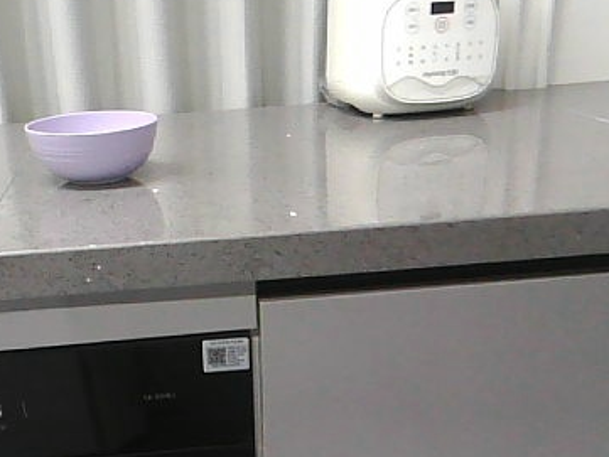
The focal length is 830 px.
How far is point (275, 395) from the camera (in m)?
0.734
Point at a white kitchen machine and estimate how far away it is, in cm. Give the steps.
Pixel: (412, 10)
Edge pixels: (328, 32), (498, 32)
Size in the image = 498 - 328 = 170 px
True size ~ 22.0 cm
Depth = focal length * true size / size in the image = 830 * 22.0 / 170 = 107.4 cm
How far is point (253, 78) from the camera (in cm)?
126.0
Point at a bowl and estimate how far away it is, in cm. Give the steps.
Pixel: (86, 145)
Edge pixels: (31, 146), (152, 146)
Size in the image = 152 - 31 = 121 px
True size ~ 11.8 cm
Depth = focal length * true size / size in the image = 830 * 11.8 / 121 = 80.9 cm
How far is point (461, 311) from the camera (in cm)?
71.4
